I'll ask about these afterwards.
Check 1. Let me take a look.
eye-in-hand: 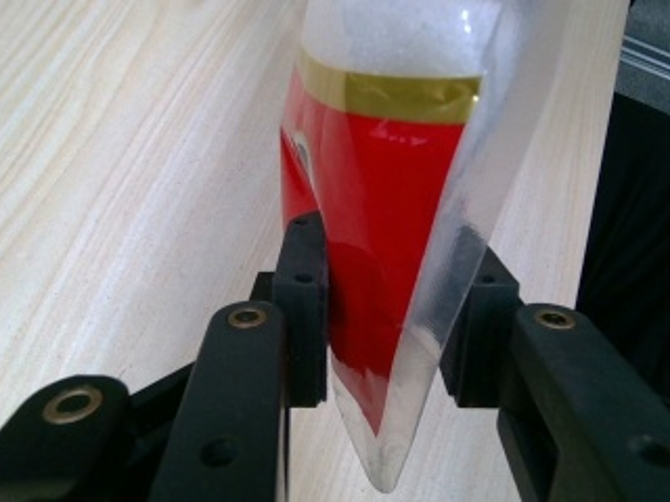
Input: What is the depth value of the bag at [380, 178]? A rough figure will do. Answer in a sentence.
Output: The distance from the camera to the bag at [380, 178] is 3 in.
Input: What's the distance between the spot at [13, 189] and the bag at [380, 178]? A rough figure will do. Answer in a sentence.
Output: Measured in 3D, the distance from the spot at [13, 189] to the bag at [380, 178] is 8 in.
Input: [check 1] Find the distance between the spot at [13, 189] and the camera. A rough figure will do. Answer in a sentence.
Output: The camera sees the spot at [13, 189] at a depth of 8 in.
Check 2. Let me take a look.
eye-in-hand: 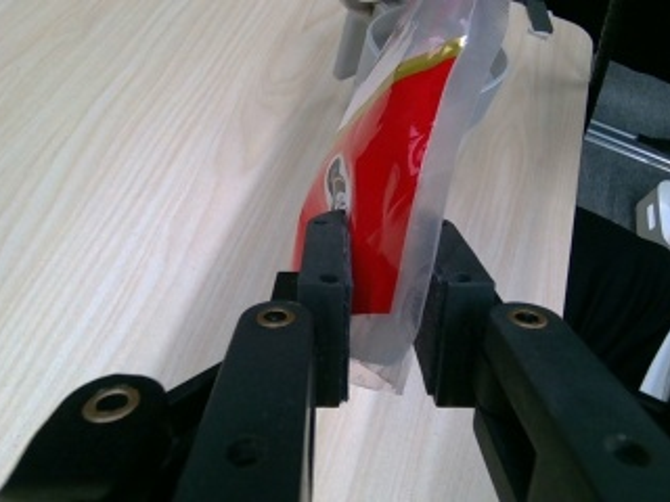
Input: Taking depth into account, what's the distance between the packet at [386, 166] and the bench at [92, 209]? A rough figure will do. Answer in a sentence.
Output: In the real scene, the packet at [386, 166] and the bench at [92, 209] are separated by 10 in, point to point.
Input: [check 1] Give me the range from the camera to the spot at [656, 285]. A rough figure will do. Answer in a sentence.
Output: The depth at the spot at [656, 285] is 12 in.
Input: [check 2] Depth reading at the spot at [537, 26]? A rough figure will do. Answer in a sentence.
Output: Along the camera's viewing axis, the spot at [537, 26] is 17 in out.
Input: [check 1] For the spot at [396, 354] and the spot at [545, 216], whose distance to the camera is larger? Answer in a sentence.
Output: Measured from the camera, the farther of the spot at [396, 354] and the spot at [545, 216] is the spot at [545, 216].
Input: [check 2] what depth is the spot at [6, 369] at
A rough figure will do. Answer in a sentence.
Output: The spot at [6, 369] sits 10 in from the camera.
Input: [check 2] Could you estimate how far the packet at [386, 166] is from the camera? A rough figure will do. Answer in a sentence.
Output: The depth at the packet at [386, 166] is 4 in.
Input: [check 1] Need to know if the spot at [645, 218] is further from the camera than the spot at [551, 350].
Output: Yes.
